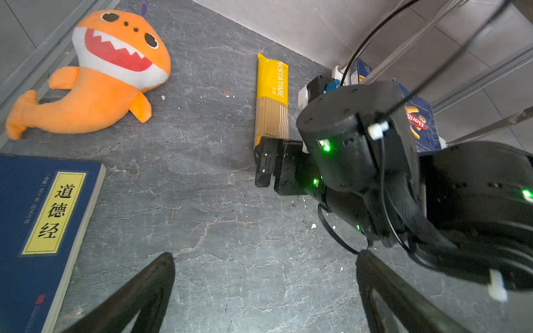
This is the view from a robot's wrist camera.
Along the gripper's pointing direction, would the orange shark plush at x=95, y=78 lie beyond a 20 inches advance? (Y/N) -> N.
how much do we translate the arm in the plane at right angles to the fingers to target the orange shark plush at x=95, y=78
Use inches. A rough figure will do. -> 9 inches left, then 3 inches up.
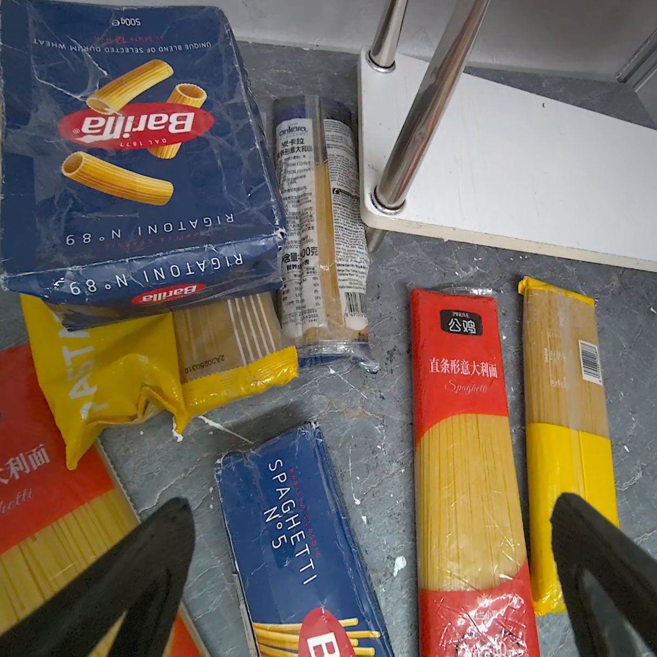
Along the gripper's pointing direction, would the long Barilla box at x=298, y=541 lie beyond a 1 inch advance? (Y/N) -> Y.
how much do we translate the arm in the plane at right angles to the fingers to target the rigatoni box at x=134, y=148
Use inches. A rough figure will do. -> 6 inches left, then 3 inches up.
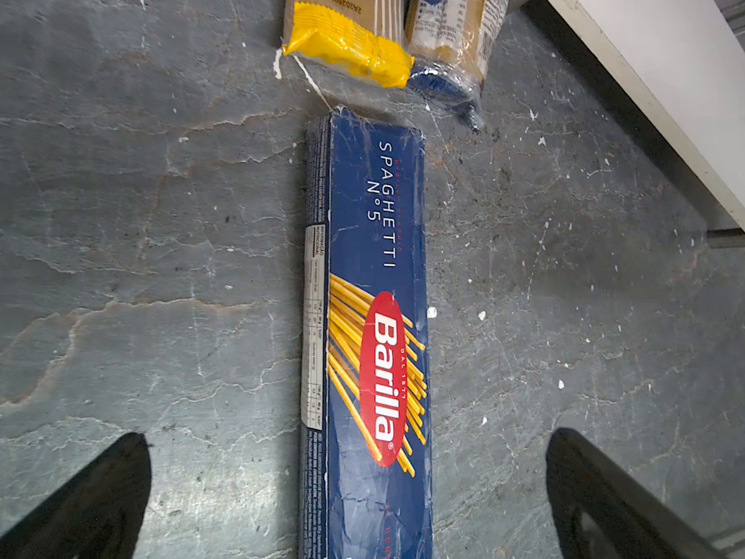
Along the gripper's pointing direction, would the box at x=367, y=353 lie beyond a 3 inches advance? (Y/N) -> Y.
